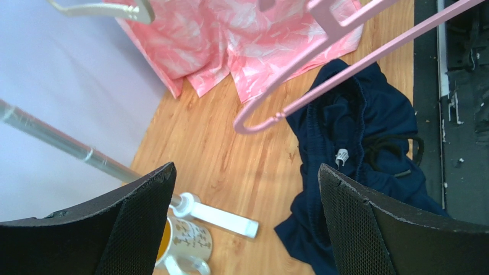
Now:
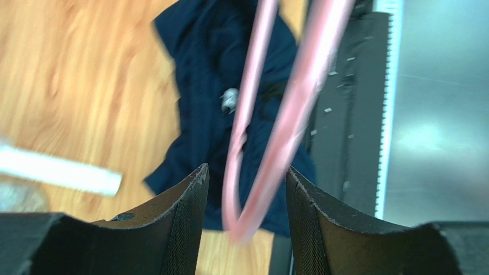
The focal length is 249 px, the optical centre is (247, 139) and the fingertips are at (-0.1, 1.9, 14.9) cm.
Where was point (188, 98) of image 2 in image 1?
[307, 159]
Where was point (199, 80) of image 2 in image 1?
[314, 143]
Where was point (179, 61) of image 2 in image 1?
[301, 135]
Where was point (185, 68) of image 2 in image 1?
[304, 138]
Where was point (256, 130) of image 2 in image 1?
[370, 181]
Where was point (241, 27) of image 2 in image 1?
[348, 101]
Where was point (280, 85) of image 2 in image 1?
[387, 137]
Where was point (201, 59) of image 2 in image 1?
[314, 127]
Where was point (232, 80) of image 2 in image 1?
[344, 142]
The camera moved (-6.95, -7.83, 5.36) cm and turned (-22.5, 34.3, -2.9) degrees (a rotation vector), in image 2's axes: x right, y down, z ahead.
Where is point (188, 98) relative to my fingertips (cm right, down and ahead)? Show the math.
In image 1: (307, 159)
Lens distortion: small
Corrected for the turn = (307, 159) rotated by (22.5, -34.3, 2.9) degrees = (151, 53)
Disparity in y = 53 − 98 = -45 px
Pixels from centre = 53 − 139 = -86 px
Depth = (focal length × move down − pixels from centre × move ahead) / disparity = (249 × (-7.83) − (-86) × 5.36) / (-45) = (-1949.67 − (-460.96)) / (-45) = -1488.71 / (-45) = 33.1 cm
Right of the camera = (x − centre x) × depth / focal length = (188 − 247) × 33.1 / 249 = -7.8 cm
Down from the camera = (y − centre y) × depth / focal length = (98 − 139) × 33.1 / 249 = -5.5 cm
Offset = (right, down, depth) − fingertips = (-7.8, -5.5, 33.1) − (-0.1, 1.9, 14.9) = (-7.7, -7.4, 18.2) cm
Between the fingers? no
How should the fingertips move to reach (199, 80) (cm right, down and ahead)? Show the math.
In image 1: (314, 143)
Lens distortion: small
Corrected for the turn = (314, 143) rotated by (22.5, -34.3, 2.9) degrees = (160, 36)
Disparity in y = 36 − 80 = -44 px
Pixels from centre = 36 − 139 = -103 px
Depth = (focal length × move down − pixels from centre × move ahead) / disparity = (249 × (-7.83) − (-103) × 5.36) / (-44) = (-1949.67 − (-552.08)) / (-44) = -1397.59 / (-44) = 31.8 cm
Right of the camera = (x − centre x) × depth / focal length = (199 − 247) × 31.8 / 249 = -6.1 cm
Down from the camera = (y − centre y) × depth / focal length = (80 − 139) × 31.8 / 249 = -7.5 cm
Offset = (right, down, depth) − fingertips = (-6.1, -7.5, 31.8) − (-0.1, 1.9, 14.9) = (-6.0, -9.4, 16.9) cm
Between the fingers? no
